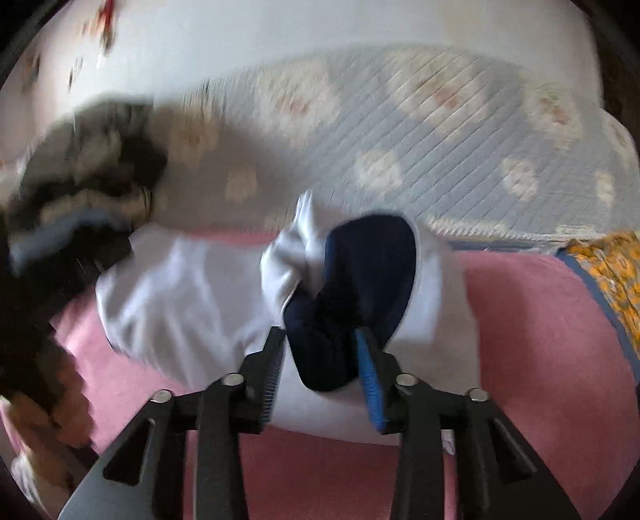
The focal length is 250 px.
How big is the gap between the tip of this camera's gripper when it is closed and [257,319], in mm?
109

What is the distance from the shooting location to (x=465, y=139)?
349 mm

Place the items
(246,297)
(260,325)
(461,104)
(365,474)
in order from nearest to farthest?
(365,474) → (260,325) → (246,297) → (461,104)

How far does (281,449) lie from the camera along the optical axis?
0.135 m

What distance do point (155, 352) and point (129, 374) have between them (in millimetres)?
55

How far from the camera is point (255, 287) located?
255 millimetres

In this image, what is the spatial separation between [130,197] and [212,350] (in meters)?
0.571

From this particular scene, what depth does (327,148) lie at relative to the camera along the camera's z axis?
17.09 inches

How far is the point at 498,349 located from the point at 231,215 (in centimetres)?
52.3

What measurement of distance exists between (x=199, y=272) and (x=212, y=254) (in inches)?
1.39

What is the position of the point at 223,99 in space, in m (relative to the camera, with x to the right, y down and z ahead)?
(-0.230, -0.403, 0.443)

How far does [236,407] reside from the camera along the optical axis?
6.7cm

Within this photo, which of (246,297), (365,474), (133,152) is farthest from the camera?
(133,152)

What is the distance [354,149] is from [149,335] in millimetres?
435

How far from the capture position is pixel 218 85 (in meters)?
0.431

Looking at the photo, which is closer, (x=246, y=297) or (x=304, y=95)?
(x=246, y=297)

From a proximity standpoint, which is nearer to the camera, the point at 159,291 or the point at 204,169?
the point at 159,291

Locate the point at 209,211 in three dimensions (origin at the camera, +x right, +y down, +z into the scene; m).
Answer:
(-0.257, -0.134, 0.517)

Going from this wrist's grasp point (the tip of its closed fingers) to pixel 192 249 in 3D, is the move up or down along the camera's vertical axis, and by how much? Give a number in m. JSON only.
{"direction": "up", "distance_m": 0.061}

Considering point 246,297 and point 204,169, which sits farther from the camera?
point 204,169

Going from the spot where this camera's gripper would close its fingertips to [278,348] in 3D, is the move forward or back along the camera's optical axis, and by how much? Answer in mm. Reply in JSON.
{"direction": "back", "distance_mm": 27}

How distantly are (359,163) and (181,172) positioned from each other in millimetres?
451

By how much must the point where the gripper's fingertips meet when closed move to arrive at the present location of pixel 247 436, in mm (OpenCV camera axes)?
(-55, 87, 14)

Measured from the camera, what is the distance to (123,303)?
0.670ft

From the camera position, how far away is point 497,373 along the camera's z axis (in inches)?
6.49

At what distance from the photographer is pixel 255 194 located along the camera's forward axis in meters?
0.489

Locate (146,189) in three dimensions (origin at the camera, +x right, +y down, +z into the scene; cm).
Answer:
(-50.0, -23.0, 54.5)
